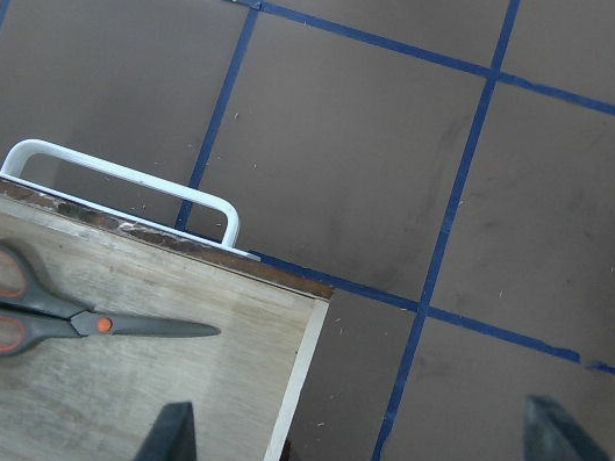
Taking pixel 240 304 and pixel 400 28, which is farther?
pixel 400 28

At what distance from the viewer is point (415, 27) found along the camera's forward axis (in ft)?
1.718

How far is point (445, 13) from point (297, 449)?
0.443 metres

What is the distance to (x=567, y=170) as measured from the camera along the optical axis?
20.22 inches

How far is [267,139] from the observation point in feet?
1.714

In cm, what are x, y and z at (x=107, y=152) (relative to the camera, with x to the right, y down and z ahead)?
(-19.4, -7.6, 52.6)

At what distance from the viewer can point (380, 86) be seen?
1.712 feet

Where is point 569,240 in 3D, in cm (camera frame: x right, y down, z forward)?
(24.8, 1.0, 51.0)

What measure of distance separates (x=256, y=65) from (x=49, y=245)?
10.05 inches

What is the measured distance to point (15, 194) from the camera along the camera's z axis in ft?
1.108

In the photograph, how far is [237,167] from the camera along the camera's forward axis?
0.522 m

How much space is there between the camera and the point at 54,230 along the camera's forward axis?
40.4 centimetres

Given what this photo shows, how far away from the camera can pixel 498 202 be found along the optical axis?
513 mm

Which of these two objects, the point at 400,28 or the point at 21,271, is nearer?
the point at 21,271

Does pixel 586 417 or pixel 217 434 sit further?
pixel 586 417

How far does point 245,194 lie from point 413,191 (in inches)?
6.33

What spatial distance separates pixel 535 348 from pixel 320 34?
0.365 metres

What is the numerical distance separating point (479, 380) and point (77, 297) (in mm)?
357

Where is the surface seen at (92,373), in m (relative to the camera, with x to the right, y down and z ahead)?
(-0.153, 0.102, 0.389)

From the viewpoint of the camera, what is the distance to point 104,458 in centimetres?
38.2

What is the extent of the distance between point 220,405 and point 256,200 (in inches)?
8.04
